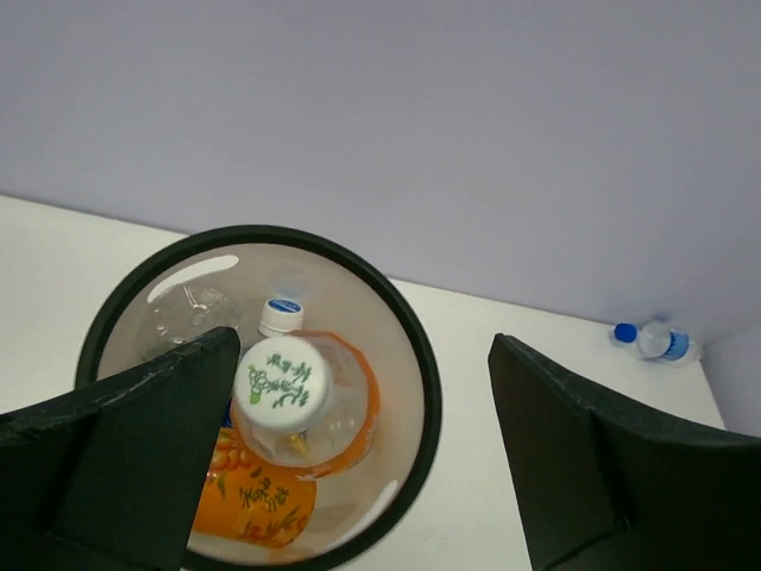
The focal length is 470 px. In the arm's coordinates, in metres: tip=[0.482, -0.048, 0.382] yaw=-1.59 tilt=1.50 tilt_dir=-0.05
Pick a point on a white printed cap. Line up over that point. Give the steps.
White printed cap: at (282, 383)
Spot straight below the gripper: (279, 440)
Offset right in the picture ≈ -0.004 m
Offset up in the picture ≈ 0.023 m
Picture right, in the arm's axes = (cos(yaw), sin(yaw)) = (cos(-1.59), sin(-1.59)) = (-0.019, -1.000)
Picture up, in the arm's axes = (-sin(yaw), cos(yaw)) = (1.000, -0.019)
Move = offset right × picture right + offset up × picture up = -0.004 × (-0.019, -1.000) + 0.023 × (1.000, -0.019) = (0.023, 0.004) m
Target = tip + move = (0.482, -0.048) + (0.023, 0.004) = (0.505, -0.044) m
Length of the move = √(0.023² + 0.004²) = 0.023 m
Lined up to begin with (within 0.02 m)? 0.023 ≥ 0.02, so no
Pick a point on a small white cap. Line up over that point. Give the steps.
Small white cap: at (281, 318)
Spot straight below the gripper: (279, 440)
Offset right in the picture ≈ 0.002 m
Offset up in the picture ≈ 0.106 m
Picture right, in the arm's axes = (cos(yaw), sin(yaw)) = (cos(-1.59), sin(-1.59)) = (-0.019, -1.000)
Picture up, in the arm's axes = (-sin(yaw), cos(yaw)) = (1.000, -0.019)
Move = offset right × picture right + offset up × picture up = 0.002 × (-0.019, -1.000) + 0.106 × (1.000, -0.019) = (0.106, -0.004) m
Target = tip + move = (0.482, -0.048) + (0.106, -0.004) = (0.588, -0.052) m
Length of the move = √(0.106² + (-0.004)²) = 0.106 m
Lined up to begin with (within 0.02 m)? 0.106 ≥ 0.02, so no
